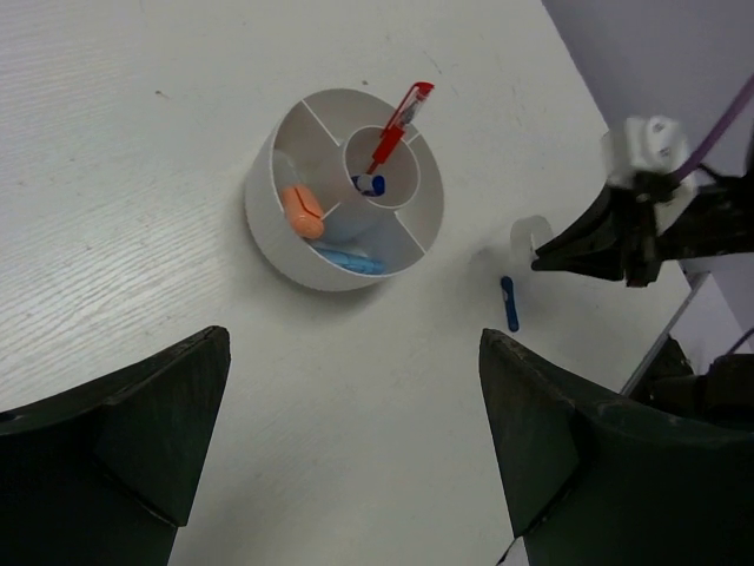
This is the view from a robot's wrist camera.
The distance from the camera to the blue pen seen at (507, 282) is 52.8 centimeters.
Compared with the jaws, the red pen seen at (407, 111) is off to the right.
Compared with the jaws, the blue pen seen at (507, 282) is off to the right.
